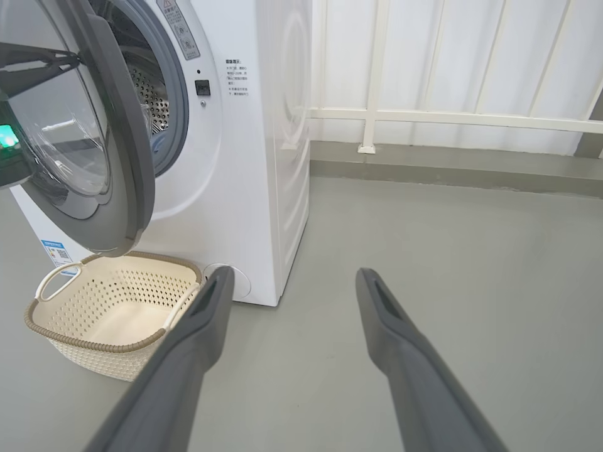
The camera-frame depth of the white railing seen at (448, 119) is 1.104 meters.
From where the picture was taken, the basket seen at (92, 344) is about 0.414 meters away.
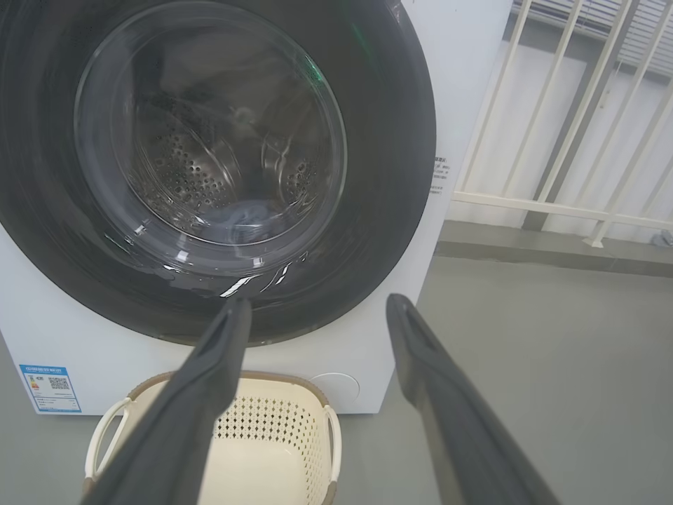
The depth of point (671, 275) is 1.497 meters.
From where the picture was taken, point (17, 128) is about 0.294 meters away.
